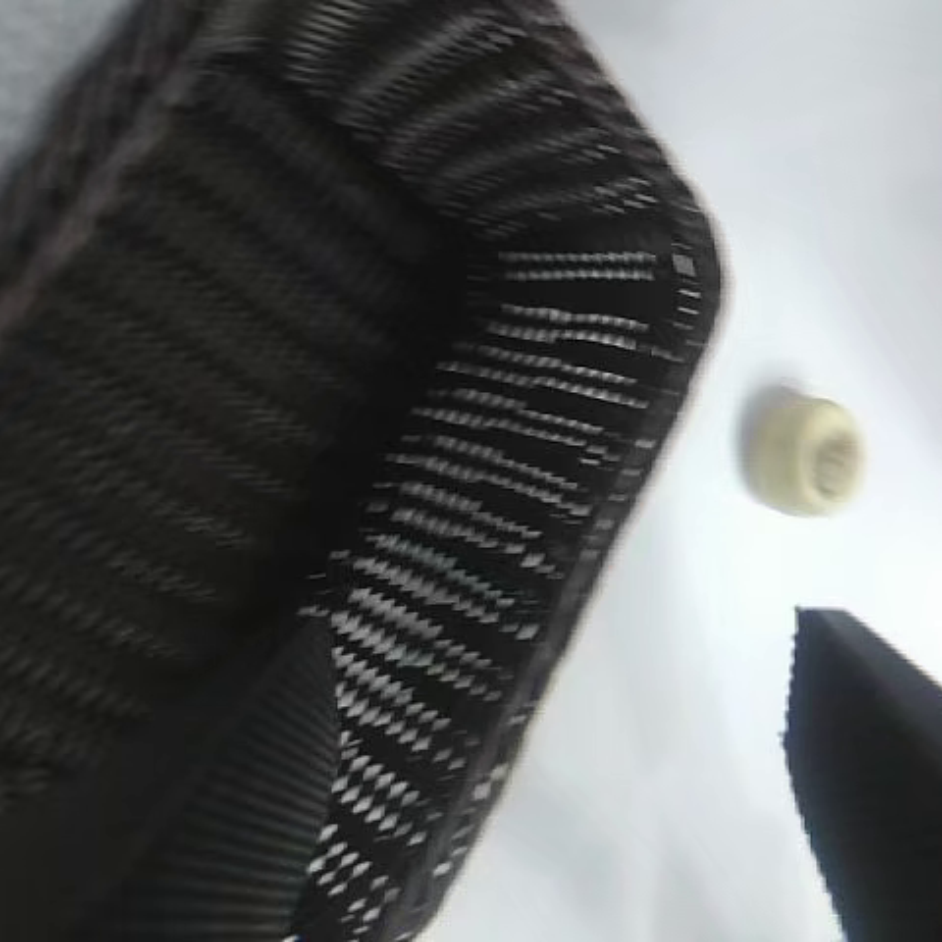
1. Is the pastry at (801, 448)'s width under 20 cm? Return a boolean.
true
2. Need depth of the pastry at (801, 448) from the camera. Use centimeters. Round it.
52 cm
